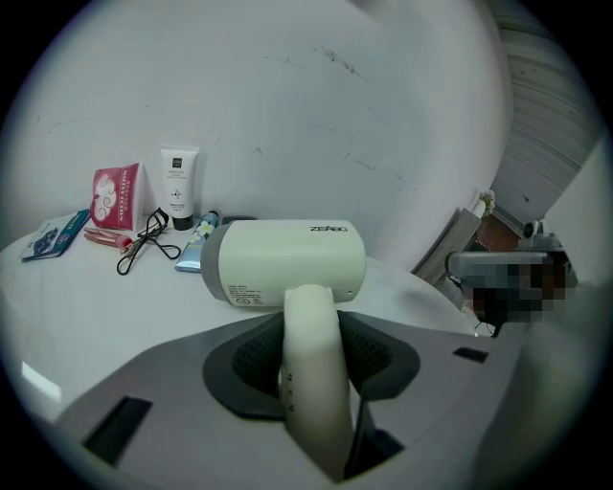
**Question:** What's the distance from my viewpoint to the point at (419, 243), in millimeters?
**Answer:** 626 millimeters

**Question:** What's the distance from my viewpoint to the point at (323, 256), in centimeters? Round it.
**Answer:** 10 centimeters

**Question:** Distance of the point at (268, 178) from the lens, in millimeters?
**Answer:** 220 millimeters

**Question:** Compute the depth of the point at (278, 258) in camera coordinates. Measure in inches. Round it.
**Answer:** 4 inches

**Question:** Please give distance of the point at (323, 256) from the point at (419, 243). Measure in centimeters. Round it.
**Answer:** 77 centimeters

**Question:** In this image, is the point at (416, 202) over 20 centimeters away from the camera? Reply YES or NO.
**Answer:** YES

